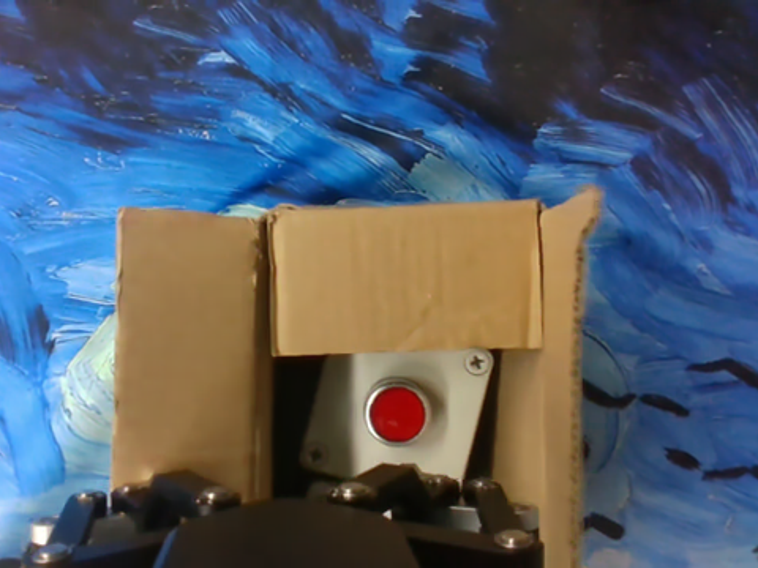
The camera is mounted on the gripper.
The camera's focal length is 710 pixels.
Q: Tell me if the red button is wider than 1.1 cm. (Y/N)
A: Y
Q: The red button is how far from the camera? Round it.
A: The depth is 31 cm.
